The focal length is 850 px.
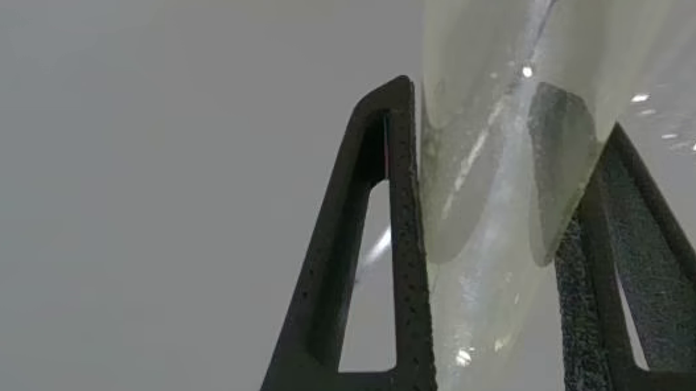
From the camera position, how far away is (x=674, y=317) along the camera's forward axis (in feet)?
0.30

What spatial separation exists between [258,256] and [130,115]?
99mm

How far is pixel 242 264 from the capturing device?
0.46m

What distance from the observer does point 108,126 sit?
45.4cm

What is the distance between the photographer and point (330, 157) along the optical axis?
440 millimetres

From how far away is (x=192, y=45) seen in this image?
1.438 ft

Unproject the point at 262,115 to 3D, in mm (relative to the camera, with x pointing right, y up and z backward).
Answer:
(-43, 42, -441)

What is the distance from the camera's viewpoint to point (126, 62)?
0.45m

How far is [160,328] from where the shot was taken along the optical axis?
0.47 metres

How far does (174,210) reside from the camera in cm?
45.9

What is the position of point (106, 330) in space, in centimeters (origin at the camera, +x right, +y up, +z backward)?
(-13.0, -7.3, -48.0)

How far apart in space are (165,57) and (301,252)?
0.12 meters

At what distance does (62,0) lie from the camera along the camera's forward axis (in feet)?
1.46

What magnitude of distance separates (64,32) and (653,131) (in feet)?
1.00

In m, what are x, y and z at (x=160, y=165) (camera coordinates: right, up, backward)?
(-0.097, 0.016, -0.455)

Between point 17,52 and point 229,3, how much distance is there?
0.12 m
